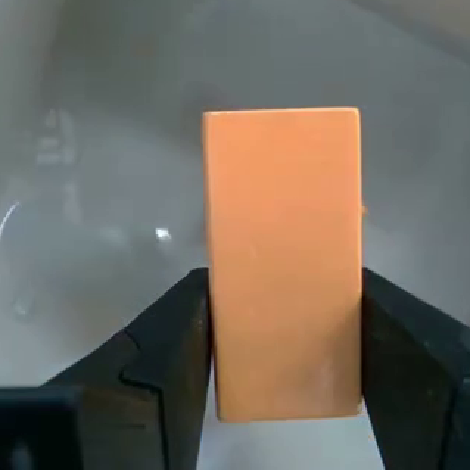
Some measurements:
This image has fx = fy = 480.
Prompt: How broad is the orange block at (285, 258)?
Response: 28 mm

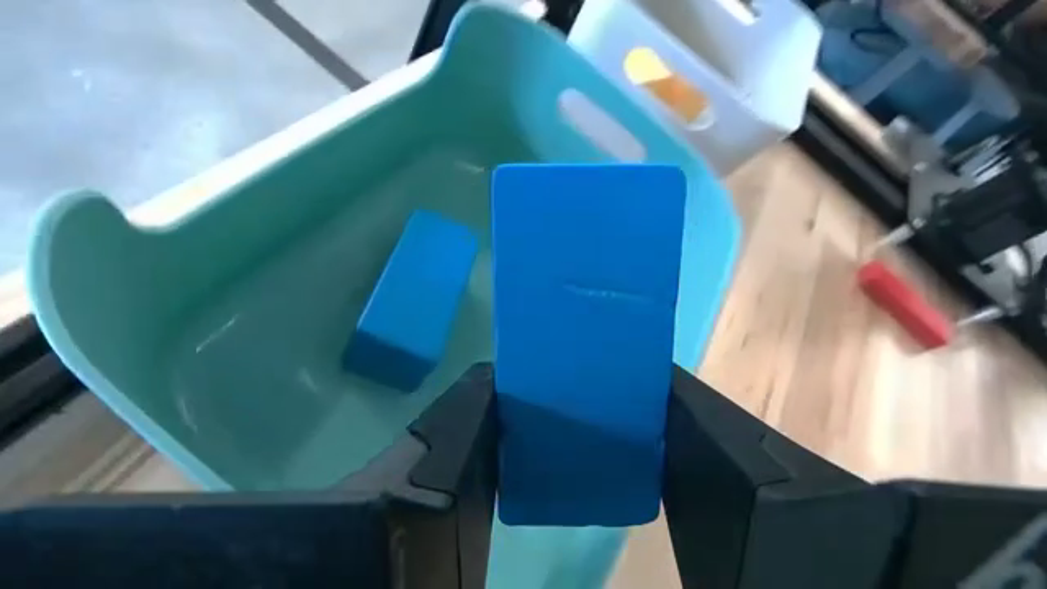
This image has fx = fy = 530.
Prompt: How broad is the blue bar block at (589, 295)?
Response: 30 mm

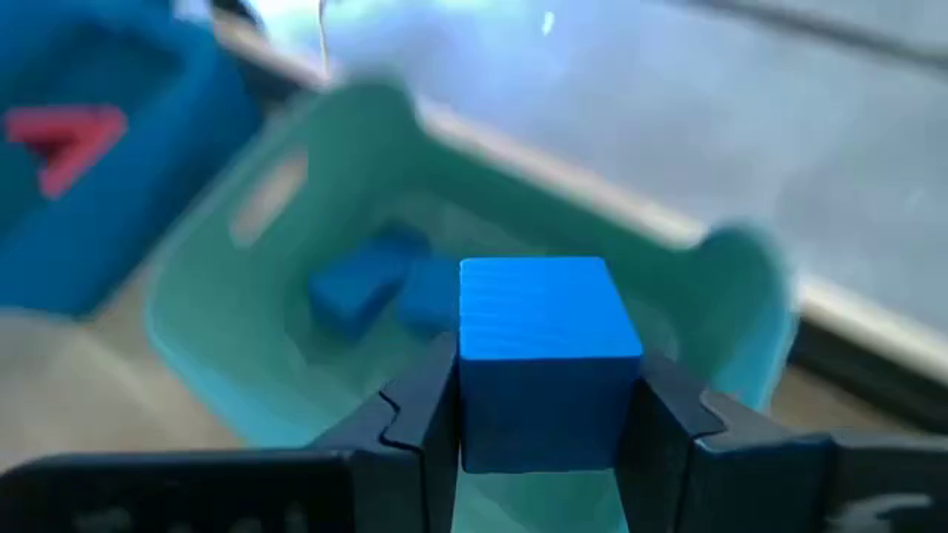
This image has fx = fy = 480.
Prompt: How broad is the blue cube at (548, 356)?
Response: 30 mm

